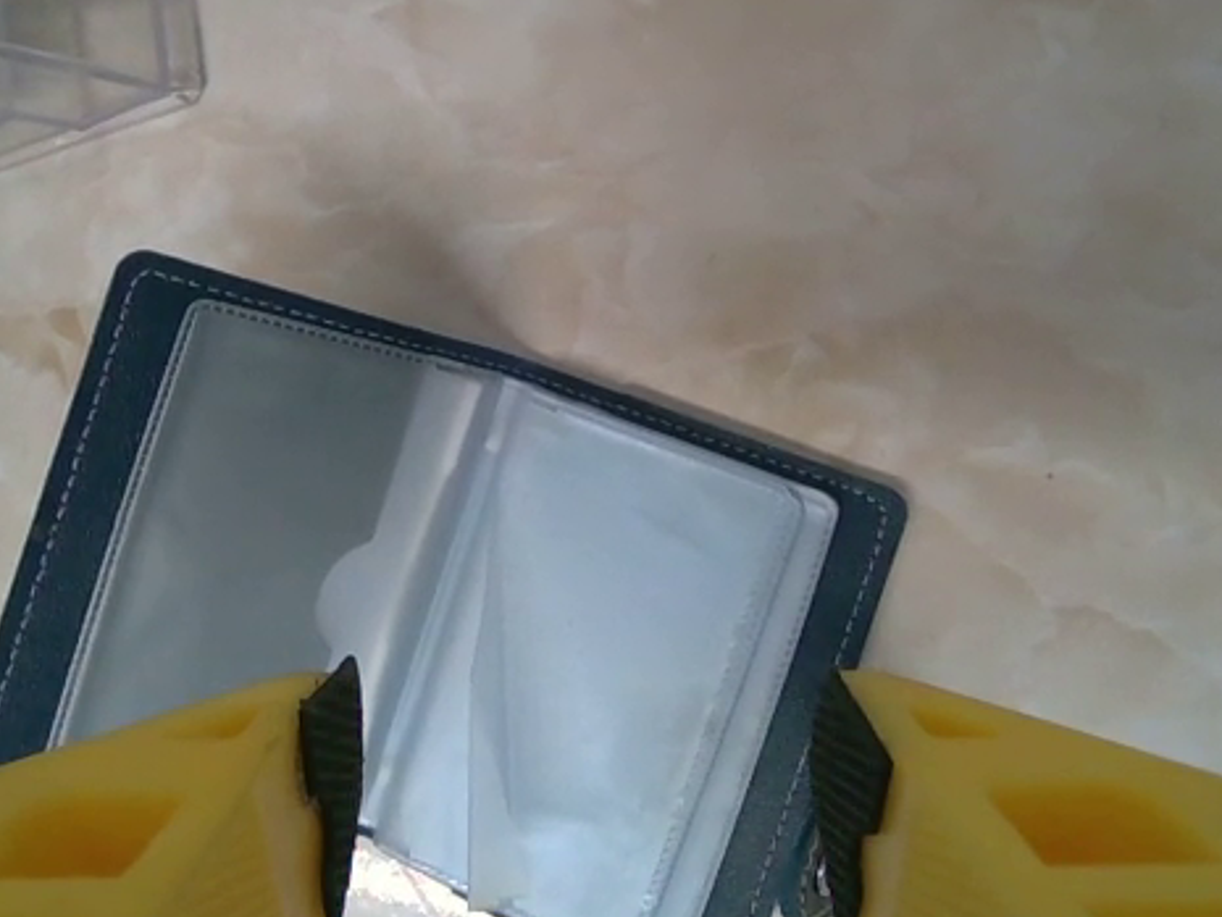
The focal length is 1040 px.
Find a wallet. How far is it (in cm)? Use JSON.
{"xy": [597, 597], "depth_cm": 19.5}
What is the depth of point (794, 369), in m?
0.197
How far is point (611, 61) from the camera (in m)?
0.214
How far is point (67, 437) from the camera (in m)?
0.172
